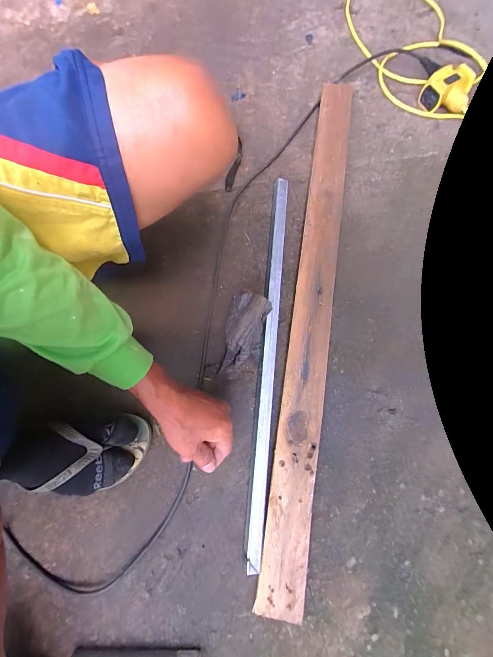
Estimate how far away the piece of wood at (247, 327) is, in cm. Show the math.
Edges: (256, 293), (228, 375)
Actual span: about 13.4 cm
Span in the image = sqrt((256 - 228)^2 + (375 - 293)^2) = 87 px
Focal length: about 300 px
Depth = focal length * actual span / span in the image = 300 * 13.4 / 87 = 46.2 cm
